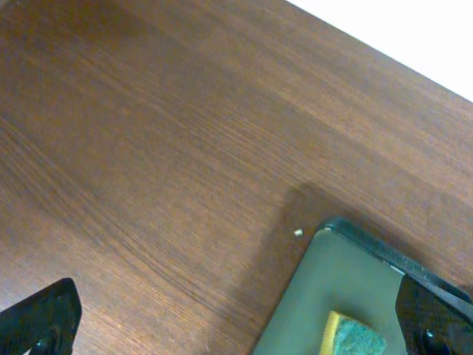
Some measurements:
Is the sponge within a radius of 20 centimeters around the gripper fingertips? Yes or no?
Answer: no
